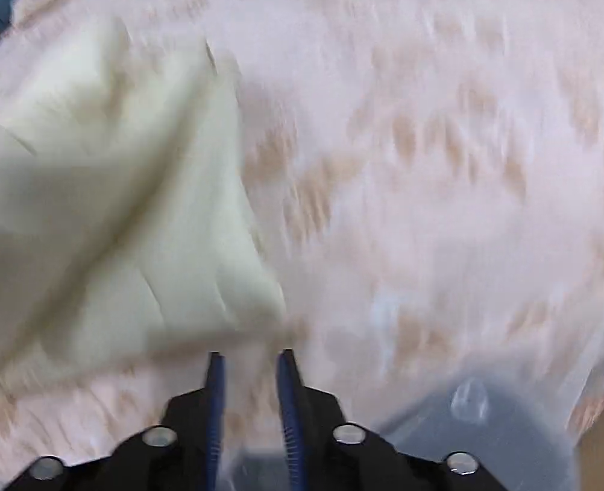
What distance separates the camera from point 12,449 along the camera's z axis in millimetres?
206

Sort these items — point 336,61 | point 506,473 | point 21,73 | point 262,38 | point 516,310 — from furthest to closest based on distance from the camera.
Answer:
point 21,73
point 262,38
point 336,61
point 516,310
point 506,473

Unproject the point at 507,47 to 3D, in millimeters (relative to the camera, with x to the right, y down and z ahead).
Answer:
(231, -216, 322)

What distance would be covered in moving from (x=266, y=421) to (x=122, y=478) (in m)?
0.154

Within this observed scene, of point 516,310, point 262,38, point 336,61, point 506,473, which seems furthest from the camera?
point 262,38

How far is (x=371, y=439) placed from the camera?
7.5cm

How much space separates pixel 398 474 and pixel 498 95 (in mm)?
326

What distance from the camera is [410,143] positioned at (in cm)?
27.1

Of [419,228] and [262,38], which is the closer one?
[419,228]

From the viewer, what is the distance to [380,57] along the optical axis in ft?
1.116

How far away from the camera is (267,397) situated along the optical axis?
0.672ft

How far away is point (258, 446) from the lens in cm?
19.0

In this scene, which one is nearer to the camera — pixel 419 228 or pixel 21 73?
pixel 419 228

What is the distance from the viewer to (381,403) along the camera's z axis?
19.1 centimetres

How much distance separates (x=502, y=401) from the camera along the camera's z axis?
0.176 meters

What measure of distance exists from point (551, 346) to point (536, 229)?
0.078m

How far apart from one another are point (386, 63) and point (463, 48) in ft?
0.307

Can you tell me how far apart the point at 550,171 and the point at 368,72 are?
188 mm

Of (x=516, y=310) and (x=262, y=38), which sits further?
(x=262, y=38)

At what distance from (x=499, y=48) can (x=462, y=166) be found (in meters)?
0.197

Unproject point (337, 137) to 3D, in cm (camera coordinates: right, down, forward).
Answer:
(3.0, -8.6, 29.0)

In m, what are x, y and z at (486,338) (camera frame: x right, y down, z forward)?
(0.110, 0.052, 0.196)

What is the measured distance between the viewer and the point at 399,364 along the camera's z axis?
200 mm
